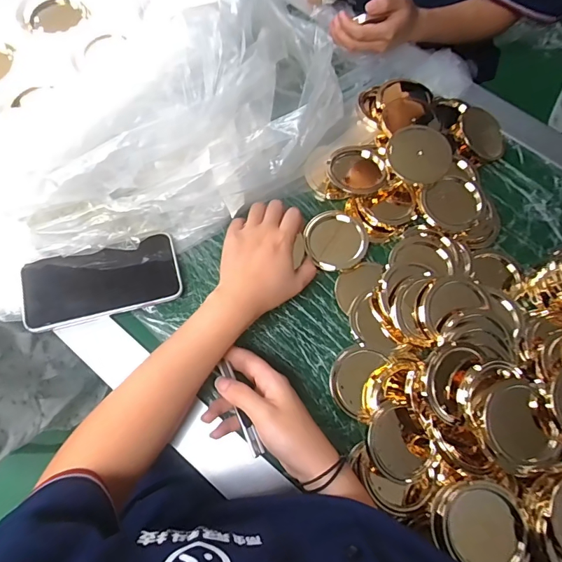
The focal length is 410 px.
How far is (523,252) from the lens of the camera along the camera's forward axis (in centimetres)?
49.6

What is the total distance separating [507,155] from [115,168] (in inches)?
18.87

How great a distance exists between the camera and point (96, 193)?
1.251ft

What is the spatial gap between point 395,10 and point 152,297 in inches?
18.17

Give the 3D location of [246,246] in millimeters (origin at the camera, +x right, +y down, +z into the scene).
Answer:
(-36, -36, 414)

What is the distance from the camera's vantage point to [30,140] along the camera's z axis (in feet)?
1.436

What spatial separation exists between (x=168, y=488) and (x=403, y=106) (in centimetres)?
71.7

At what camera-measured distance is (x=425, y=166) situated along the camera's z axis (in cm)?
47.6

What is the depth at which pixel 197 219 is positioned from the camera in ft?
1.473

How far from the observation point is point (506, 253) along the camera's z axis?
1.617ft

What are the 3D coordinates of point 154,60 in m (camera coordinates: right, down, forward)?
(-0.136, -0.236, 0.429)

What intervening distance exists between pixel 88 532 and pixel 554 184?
598 millimetres

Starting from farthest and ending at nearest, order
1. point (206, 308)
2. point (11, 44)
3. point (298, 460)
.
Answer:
point (11, 44) → point (206, 308) → point (298, 460)

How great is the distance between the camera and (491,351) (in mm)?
400

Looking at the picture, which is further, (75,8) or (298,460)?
(75,8)

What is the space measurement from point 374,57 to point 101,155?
401mm

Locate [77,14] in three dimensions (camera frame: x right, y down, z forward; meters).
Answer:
(-0.235, -0.308, 0.457)

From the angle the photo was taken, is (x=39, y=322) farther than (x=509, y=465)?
Yes

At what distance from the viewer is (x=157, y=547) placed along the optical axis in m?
0.257

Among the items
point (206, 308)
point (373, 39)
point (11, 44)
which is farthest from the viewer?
point (373, 39)

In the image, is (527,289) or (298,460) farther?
(527,289)

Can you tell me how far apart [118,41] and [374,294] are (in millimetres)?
392

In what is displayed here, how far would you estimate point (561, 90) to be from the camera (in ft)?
5.050
